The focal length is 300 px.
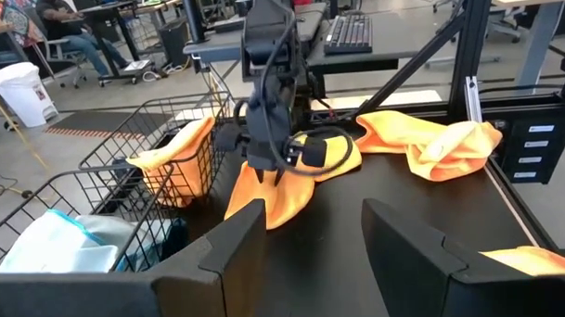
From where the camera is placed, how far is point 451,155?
0.52 m

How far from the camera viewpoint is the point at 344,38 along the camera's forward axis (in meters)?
1.04

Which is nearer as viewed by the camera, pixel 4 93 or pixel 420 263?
pixel 420 263

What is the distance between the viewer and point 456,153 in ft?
1.71

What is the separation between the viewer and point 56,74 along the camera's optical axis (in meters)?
4.88

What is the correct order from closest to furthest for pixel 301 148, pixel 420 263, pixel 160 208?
pixel 420 263 → pixel 301 148 → pixel 160 208

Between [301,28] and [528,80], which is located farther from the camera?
[528,80]

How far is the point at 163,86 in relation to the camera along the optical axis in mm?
3850

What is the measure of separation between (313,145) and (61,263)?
14.66 inches

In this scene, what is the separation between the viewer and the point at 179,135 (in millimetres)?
546

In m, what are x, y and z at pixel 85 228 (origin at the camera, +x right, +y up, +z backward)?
(-0.274, -0.098, -0.419)

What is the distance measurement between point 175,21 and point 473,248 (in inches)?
196.01

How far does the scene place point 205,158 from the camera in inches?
22.12

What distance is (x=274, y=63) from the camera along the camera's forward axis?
1.352 feet

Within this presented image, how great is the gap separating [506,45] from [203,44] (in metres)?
3.72

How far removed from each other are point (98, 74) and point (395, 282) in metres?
5.34

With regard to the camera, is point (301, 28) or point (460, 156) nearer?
point (460, 156)

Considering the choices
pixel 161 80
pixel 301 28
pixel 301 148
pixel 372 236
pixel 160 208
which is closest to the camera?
pixel 372 236

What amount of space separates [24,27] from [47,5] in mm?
713

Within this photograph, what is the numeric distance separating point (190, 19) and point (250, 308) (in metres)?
1.15

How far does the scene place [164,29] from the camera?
417.4cm

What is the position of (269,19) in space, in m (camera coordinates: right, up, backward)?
(-0.018, 0.191, -0.410)

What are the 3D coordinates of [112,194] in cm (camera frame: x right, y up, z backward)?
(-35.2, -7.4, -62.6)
